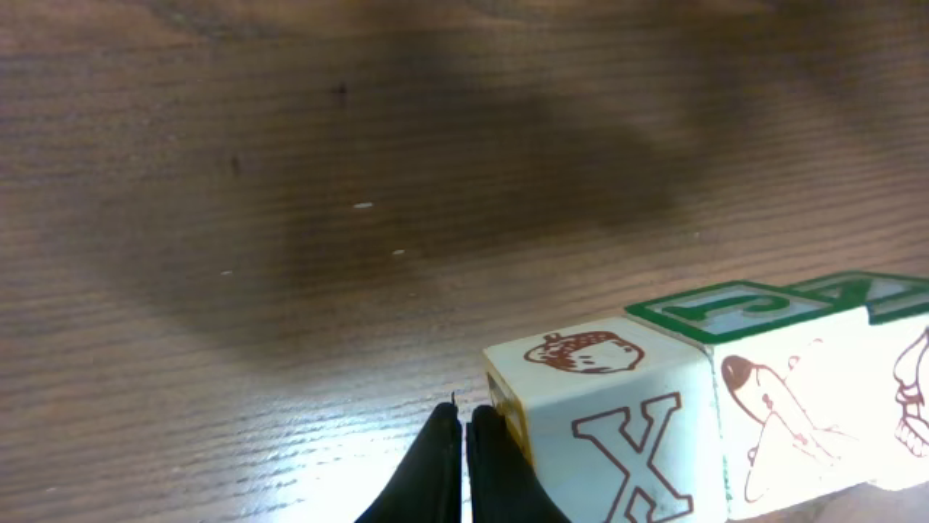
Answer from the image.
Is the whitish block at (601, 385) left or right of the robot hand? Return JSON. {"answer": "right"}
